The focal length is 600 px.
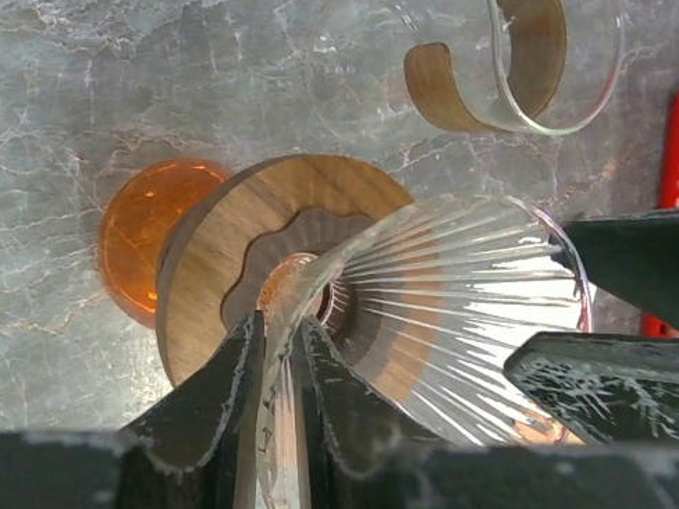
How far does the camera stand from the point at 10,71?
9.90 inches

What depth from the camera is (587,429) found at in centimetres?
13.5

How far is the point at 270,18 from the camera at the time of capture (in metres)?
0.312

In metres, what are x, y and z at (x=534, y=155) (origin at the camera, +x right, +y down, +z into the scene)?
(0.135, -0.070, 0.434)

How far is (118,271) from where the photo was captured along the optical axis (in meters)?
0.291

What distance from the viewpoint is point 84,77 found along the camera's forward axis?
0.879ft

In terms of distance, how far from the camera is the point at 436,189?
391 mm

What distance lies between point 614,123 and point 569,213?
7.8cm

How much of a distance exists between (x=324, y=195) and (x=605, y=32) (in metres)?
0.159

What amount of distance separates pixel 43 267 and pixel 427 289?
18.4cm

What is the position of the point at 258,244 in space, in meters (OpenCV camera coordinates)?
(-0.024, -0.003, 0.175)

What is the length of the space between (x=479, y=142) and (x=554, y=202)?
0.088 metres

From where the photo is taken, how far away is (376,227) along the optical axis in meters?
0.183

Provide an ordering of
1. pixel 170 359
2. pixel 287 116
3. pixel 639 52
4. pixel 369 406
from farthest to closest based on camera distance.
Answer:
1. pixel 639 52
2. pixel 287 116
3. pixel 170 359
4. pixel 369 406

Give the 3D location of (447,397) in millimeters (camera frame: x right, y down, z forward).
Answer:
(34, 46, 198)

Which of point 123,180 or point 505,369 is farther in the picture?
point 123,180

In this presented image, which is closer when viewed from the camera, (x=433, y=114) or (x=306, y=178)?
(x=306, y=178)

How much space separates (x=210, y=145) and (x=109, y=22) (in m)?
0.075

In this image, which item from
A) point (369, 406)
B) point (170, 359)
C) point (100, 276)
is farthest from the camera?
point (100, 276)

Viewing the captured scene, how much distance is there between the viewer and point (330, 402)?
0.088 meters

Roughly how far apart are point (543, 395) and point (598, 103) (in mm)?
163

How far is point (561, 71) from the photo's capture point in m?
0.280

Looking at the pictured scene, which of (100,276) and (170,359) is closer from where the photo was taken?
(170,359)
